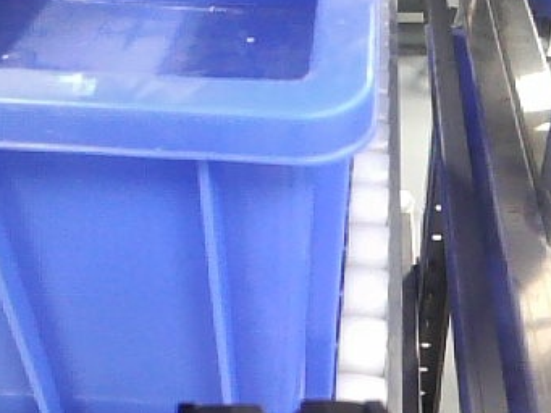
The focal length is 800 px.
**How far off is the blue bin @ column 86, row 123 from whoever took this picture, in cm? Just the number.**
19.5

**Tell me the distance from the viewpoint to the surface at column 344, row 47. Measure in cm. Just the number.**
21.7

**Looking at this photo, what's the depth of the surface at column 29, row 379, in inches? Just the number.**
10.4

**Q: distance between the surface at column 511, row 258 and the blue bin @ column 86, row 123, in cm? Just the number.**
23.5

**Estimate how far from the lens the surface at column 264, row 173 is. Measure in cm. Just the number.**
20.9

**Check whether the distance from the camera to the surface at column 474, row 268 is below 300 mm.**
No

